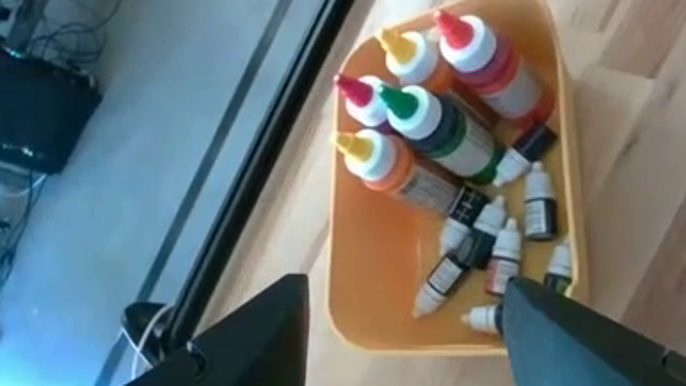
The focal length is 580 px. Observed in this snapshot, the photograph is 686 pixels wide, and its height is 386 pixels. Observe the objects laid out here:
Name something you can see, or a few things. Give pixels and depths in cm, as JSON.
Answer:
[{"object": "yellow-orange tray", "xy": [368, 281], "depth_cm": 36.1}]

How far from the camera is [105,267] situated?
230.4 cm

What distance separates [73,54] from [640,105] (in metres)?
3.047

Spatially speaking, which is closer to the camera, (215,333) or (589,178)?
(215,333)

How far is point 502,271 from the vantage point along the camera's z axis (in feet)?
1.127

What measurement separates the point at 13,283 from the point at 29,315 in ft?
0.918

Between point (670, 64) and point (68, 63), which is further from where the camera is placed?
point (68, 63)

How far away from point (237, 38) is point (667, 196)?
6.667ft

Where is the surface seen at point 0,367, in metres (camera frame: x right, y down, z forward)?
(-1.547, 0.789, 2.620)

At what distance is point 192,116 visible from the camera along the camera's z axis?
2.217 metres

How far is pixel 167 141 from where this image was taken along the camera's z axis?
2.276m

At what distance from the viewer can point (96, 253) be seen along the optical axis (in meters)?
2.377

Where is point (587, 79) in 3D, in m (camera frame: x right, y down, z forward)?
(0.156, -0.072, 0.361)

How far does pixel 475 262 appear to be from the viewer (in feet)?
1.173

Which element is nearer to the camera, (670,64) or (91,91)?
(670,64)

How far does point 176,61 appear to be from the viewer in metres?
2.403

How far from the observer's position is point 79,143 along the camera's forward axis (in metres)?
2.763

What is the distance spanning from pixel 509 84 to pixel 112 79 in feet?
8.832
